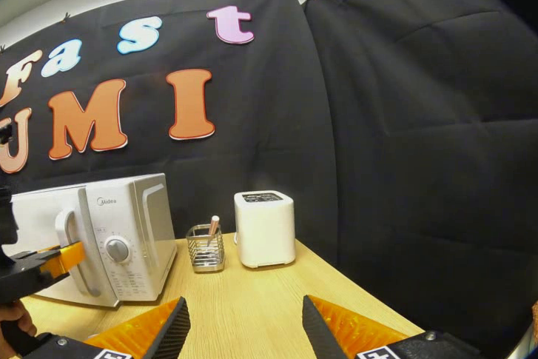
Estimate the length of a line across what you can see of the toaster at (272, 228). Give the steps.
Actual span ≈ 11.8 cm
Opposite edges: (236, 231), (294, 227)
Span in pixels = sqrt((294 - 236)^2 + (231 - 227)^2) = 58 px
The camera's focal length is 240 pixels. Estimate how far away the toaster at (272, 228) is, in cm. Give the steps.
Depth = focal length * actual span / span in pixels = 240 * 11.8 / 58 = 48.8 cm
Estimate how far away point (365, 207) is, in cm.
71.3
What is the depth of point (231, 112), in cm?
76.2
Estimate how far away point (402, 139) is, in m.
0.570
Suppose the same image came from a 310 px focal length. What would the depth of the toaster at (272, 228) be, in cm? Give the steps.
Depth = focal length * actual span / span in pixels = 310 * 11.8 / 58 = 63.1 cm
